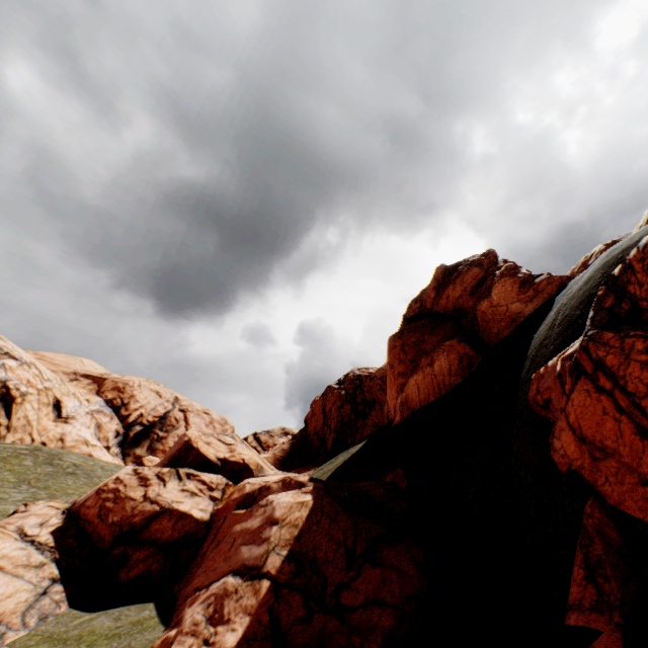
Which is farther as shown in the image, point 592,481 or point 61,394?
point 61,394

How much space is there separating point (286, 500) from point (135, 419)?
52026 millimetres

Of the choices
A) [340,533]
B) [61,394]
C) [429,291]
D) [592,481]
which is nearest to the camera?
[592,481]

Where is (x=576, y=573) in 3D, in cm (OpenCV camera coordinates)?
(415, 410, 532)

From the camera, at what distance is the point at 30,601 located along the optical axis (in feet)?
33.7

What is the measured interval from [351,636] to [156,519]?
9.62m

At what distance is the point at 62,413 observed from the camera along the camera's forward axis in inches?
1719

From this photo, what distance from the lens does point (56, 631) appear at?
9.51m

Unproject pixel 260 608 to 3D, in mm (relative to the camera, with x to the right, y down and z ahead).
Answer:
(-1543, 6927, 7902)

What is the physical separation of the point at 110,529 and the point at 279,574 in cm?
855

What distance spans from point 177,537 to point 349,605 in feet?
27.6

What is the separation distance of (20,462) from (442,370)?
33.8 meters

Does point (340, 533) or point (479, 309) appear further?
point (479, 309)

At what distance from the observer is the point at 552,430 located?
7.33m

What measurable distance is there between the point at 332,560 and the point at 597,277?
415 inches

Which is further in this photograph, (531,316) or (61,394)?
(61,394)

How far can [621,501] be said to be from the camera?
17.3 ft

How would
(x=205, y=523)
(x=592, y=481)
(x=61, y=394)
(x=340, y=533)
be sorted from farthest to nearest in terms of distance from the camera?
(x=61, y=394), (x=205, y=523), (x=340, y=533), (x=592, y=481)

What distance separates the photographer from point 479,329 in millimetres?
18375

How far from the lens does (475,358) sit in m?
18.0

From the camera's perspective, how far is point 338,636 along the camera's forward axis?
709cm

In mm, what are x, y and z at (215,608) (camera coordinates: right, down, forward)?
(-2743, 7156, 8164)

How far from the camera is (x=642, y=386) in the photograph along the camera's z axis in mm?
4730
